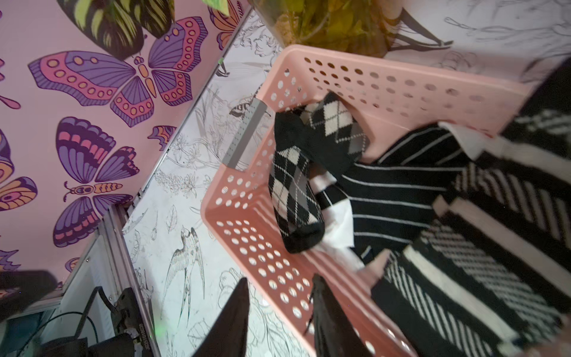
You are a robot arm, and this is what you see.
Operator: How far am I from the pink basket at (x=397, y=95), measured at the fingertips?
(A) 10.5 centimetres (B) 18.5 centimetres
Robot: B
